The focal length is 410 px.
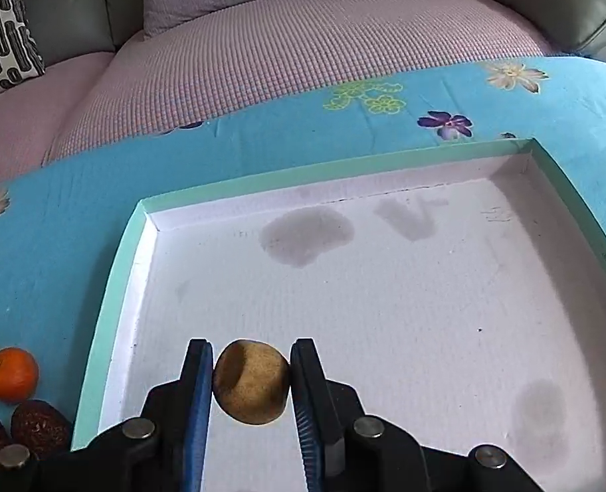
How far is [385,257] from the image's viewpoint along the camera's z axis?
0.244 meters

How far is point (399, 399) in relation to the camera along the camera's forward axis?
18.6cm

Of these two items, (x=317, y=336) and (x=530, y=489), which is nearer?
(x=530, y=489)

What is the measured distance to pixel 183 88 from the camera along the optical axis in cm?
46.1

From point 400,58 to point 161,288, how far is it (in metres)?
0.372

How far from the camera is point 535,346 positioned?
0.618ft

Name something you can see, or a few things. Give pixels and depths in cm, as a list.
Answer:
- small brown round fruit [250,381]: 10.6 cm
- white tray floor [415,295]: 22.3 cm

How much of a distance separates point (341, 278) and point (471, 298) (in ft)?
0.254

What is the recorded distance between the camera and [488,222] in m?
0.248

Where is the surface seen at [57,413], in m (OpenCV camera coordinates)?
(-0.134, 0.095, 0.183)

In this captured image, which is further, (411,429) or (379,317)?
(379,317)

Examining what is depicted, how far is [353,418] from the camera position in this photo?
83 mm

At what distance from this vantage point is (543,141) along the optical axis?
293 millimetres

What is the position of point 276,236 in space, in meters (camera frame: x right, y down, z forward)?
(-0.017, -0.006, 0.269)

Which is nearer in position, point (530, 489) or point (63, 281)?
point (530, 489)

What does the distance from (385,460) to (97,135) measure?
0.512 meters

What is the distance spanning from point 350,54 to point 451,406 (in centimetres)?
41.1

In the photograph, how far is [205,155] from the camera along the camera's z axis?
0.350 metres
